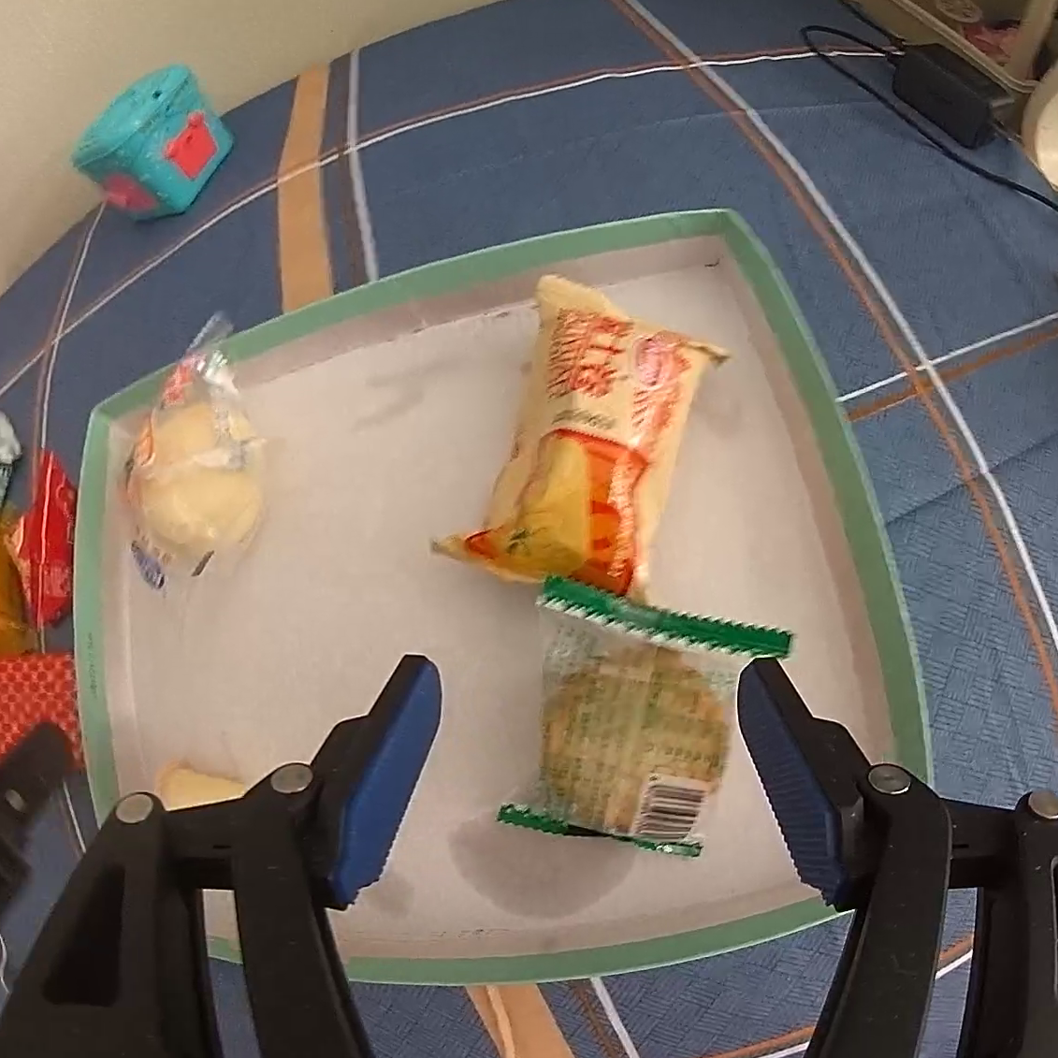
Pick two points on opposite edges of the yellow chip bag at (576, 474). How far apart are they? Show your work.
True size: about 8.1 cm
Endpoints: (537, 580), (635, 319)
Size in pixels = sqrt((635 - 537)^2 + (580 - 319)^2) = 279 px
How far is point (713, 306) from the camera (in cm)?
20.5
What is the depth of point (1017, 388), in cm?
18.7
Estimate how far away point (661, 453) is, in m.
0.159
